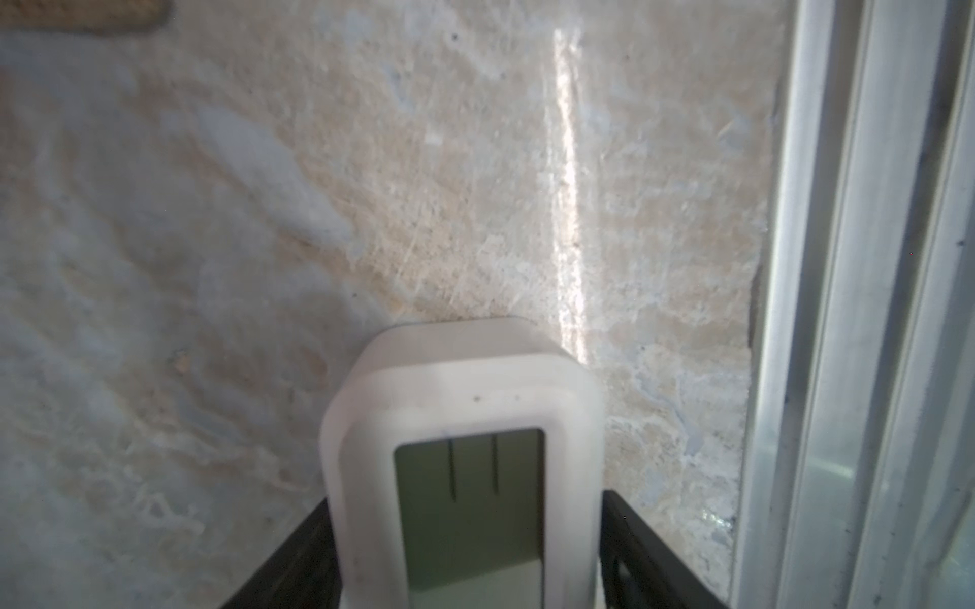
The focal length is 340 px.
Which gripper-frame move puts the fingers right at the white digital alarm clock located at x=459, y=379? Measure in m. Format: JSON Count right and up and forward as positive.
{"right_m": -0.004, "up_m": 0.051, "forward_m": -0.014}
